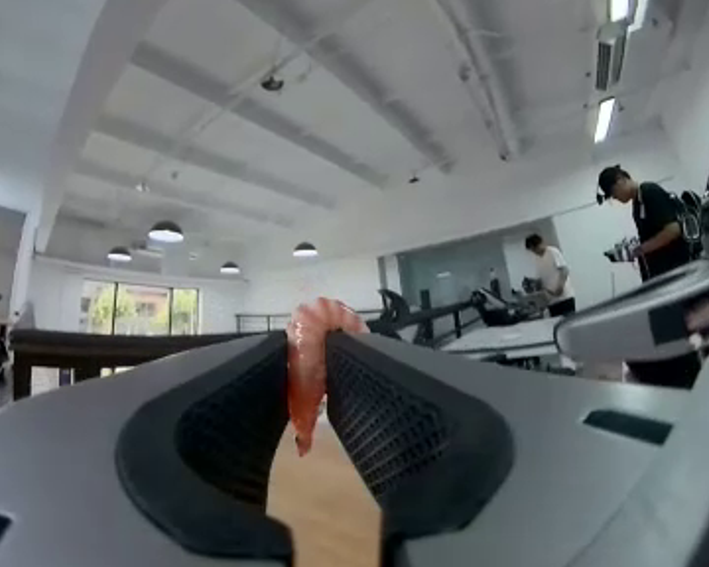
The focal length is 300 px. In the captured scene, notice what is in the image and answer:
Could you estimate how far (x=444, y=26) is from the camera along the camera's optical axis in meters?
1.998

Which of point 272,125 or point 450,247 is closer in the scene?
point 272,125

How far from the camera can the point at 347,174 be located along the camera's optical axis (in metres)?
5.704

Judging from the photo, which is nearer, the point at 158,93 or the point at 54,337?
the point at 54,337

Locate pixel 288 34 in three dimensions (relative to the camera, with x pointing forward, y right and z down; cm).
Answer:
(205.3, -55.5, -226.6)

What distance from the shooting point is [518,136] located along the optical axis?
4.501 metres

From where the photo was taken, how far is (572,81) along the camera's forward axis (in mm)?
3062

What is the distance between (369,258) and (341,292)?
96.6cm

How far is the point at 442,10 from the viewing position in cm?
181.1

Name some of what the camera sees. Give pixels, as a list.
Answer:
- shrimp (304, 365)

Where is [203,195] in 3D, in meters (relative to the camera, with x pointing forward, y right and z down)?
(5.580, -3.181, -1.740)

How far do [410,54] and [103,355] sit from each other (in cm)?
365.3

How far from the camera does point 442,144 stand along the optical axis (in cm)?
491.0

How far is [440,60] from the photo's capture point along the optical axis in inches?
110.13

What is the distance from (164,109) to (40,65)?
1729 millimetres

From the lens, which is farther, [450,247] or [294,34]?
[450,247]

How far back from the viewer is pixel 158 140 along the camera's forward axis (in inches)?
140.17

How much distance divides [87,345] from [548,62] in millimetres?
4597
